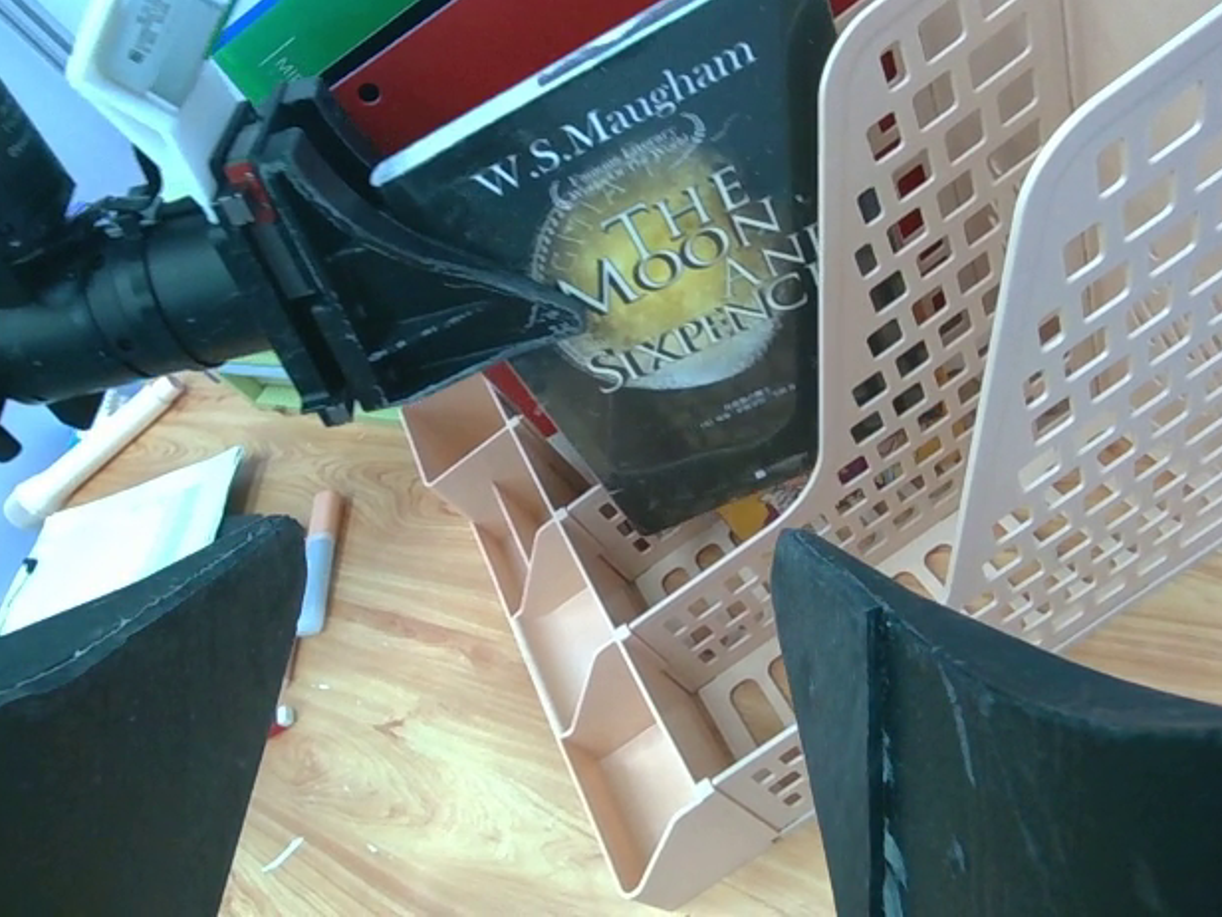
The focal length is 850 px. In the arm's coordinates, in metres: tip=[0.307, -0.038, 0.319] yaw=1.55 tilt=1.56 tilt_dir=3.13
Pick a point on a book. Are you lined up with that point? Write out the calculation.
Book: pixel (621, 177)
Going straight down, the gripper lands at: (884, 878)
Offset right in the picture ≈ 0.004 m
Offset up in the picture ≈ 0.161 m
Picture right, in the arm's axes = (cos(yaw), sin(yaw)) = (cos(1.55), sin(1.55)) = (0.021, 1.000)
Picture up, in the arm's axes = (-sin(yaw), cos(yaw)) = (-1.000, 0.021)
Move = offset right × picture right + offset up × picture up = 0.004 × (0.021, 1.000) + 0.161 × (-1.000, 0.021) = (-0.161, 0.007) m
Goal = tip + move = (0.307, -0.038) + (-0.161, 0.007) = (0.146, -0.031) m
Length of the move = √((-0.161)² + 0.007²) = 0.161 m
Lined up (within 0.02 m)? 0.161 ≥ 0.02, so no
